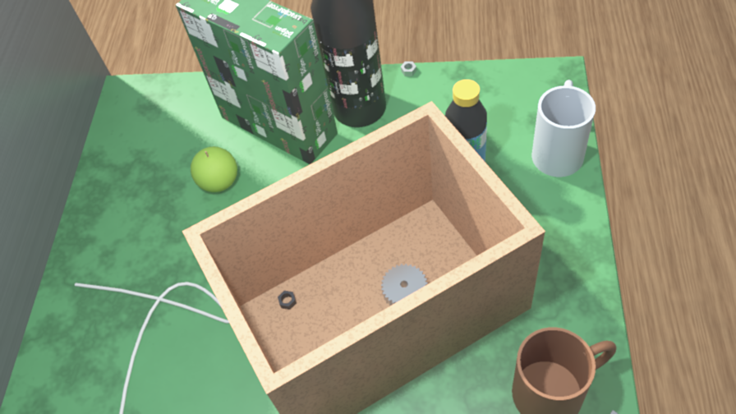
The camera sees pixel column 315, row 275 at a depth of 90.1cm.
The 3D distance between pixel column 351, row 325 and pixel column 249, row 259 comes to 14.1cm.
Comparing the mug located at column 562, row 141 and pixel column 517, row 242, the smaller distance from the camera belongs to pixel column 517, row 242.
From the lens, pixel column 223, row 203 is about 97.8cm away.
The estimated depth of pixel column 371, row 73 from the camera is 95.1cm.
Pixel column 348, row 185 has a depth from the camera of 82.4cm.
In camera coordinates, the box located at column 264, row 71 has a depth of 87.7cm.
